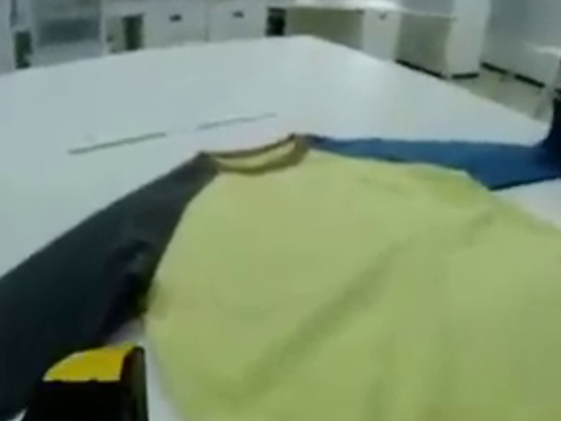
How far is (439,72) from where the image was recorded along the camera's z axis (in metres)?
3.940

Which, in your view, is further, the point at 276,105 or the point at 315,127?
the point at 276,105

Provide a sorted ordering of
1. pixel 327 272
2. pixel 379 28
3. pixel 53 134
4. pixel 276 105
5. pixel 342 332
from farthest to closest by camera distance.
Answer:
pixel 379 28
pixel 276 105
pixel 53 134
pixel 327 272
pixel 342 332

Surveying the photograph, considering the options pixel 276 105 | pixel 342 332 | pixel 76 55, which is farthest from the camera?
pixel 76 55

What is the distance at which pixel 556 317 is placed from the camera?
24.0cm

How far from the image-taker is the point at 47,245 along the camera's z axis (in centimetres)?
31.3

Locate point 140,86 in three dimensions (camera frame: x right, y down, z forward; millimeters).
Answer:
(-264, -217, 701)

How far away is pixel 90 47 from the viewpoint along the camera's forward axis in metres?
1.987

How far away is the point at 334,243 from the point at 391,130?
0.283 m

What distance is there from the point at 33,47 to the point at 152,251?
85.63 inches

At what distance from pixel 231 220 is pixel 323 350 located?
0.494 ft

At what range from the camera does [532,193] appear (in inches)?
15.80

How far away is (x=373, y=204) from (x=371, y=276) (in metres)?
0.099

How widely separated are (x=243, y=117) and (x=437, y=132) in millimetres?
277

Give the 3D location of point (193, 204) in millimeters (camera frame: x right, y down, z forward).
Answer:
(-80, -4, 368)

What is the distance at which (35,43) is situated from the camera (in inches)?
71.84

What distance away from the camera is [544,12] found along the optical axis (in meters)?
3.557

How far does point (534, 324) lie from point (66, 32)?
93.55 inches

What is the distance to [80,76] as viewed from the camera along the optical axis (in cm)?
77.9

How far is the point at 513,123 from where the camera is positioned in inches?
23.93

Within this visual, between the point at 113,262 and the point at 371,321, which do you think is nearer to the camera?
the point at 371,321

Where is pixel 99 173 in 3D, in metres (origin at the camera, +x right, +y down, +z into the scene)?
(-0.202, -0.036, 0.424)

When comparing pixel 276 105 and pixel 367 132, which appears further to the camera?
pixel 276 105
